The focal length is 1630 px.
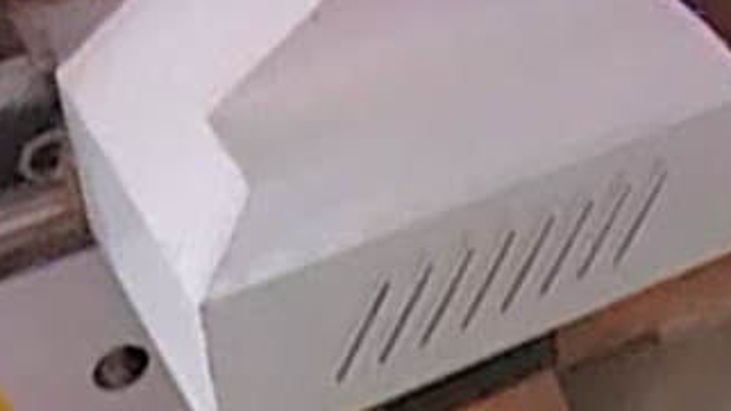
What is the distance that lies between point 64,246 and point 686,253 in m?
0.473

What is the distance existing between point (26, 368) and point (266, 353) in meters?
0.453

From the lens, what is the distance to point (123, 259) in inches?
46.27

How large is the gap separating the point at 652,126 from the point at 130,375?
570 millimetres

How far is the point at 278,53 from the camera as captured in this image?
3.473ft

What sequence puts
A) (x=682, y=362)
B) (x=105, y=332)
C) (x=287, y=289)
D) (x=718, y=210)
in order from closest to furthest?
1. (x=287, y=289)
2. (x=718, y=210)
3. (x=105, y=332)
4. (x=682, y=362)

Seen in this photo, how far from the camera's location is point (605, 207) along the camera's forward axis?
3.530ft

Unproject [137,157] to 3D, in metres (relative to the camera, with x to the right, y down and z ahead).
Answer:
(-0.150, -0.032, 1.106)

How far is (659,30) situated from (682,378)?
0.991 metres

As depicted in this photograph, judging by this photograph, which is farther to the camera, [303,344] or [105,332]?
[105,332]

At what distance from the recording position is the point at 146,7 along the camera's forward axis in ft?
3.757

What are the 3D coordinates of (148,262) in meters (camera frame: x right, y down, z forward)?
(-0.144, 0.037, 1.128)

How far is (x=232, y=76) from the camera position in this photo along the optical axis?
1.075m

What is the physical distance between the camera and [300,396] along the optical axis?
1.070 metres

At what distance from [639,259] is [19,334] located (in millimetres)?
551

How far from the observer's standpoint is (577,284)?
3.691 feet

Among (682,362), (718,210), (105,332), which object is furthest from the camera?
(682,362)

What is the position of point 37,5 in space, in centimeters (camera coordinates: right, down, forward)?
(-25.6, -15.8, 131.4)

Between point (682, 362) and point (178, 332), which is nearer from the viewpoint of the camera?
point (178, 332)

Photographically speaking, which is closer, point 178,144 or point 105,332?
point 178,144

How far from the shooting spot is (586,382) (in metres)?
2.065

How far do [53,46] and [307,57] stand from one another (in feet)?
1.014

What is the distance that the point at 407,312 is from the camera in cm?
107.1
